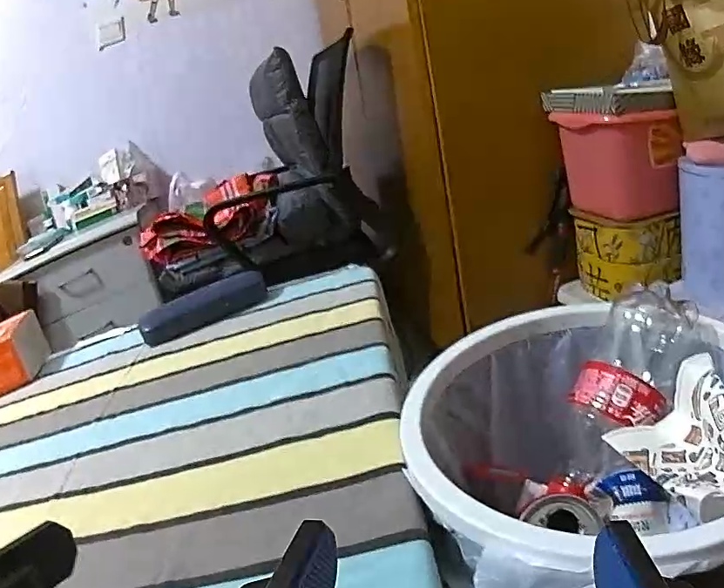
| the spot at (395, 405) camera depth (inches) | 13.2 |
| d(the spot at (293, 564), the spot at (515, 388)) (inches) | 12.2 |
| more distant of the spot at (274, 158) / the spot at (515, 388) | spot at (274, 158) |
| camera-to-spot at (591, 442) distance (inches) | 14.9 |
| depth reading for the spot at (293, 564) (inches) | 3.7 |
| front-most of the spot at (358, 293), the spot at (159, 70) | spot at (358, 293) |
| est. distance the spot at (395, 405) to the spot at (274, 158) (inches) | 58.4 |
